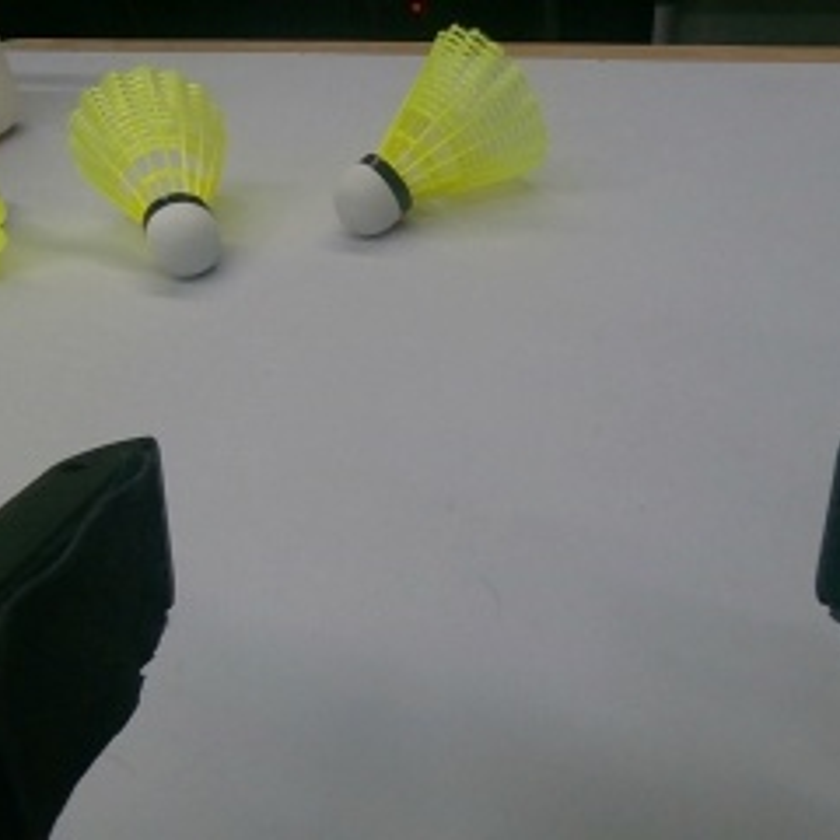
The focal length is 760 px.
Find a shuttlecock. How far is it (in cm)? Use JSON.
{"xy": [148, 117], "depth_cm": 29.0}
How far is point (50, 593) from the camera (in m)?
0.067
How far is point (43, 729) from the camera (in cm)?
6.6
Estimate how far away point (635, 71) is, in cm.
41.6
